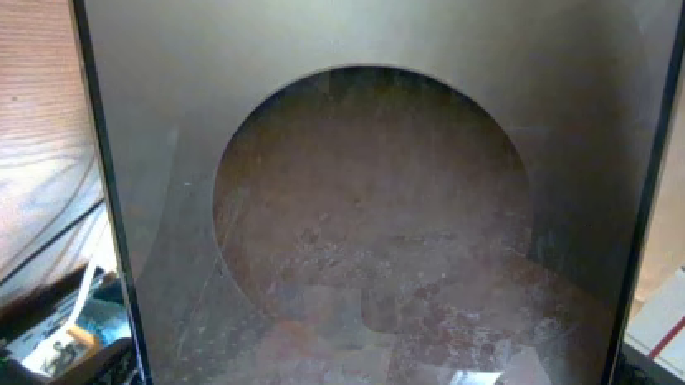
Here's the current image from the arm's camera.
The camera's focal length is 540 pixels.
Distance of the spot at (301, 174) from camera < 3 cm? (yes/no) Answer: no
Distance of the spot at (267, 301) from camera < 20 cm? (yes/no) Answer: yes
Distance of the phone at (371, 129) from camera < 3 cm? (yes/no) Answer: no
